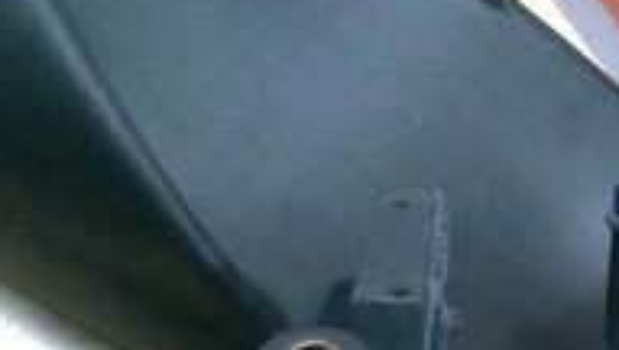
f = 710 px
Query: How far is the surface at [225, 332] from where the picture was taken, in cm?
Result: It's roughly 10 cm from the lens.
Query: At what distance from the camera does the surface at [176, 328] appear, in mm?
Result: Around 97 mm.
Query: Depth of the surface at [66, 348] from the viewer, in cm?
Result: 12 cm from the camera.
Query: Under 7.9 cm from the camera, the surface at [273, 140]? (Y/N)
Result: N
